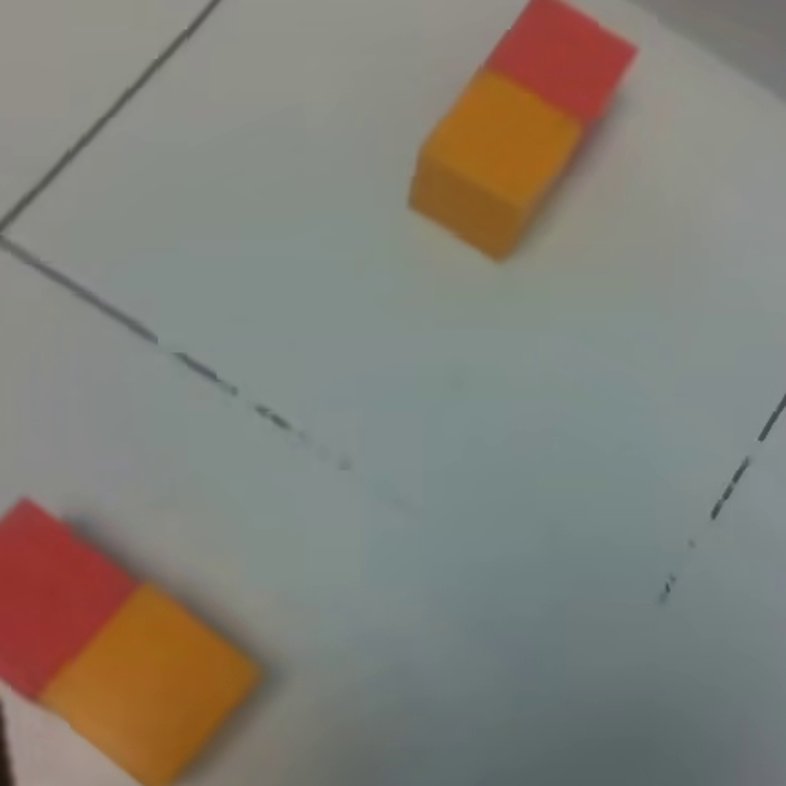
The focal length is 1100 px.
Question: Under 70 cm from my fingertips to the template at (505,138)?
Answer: yes

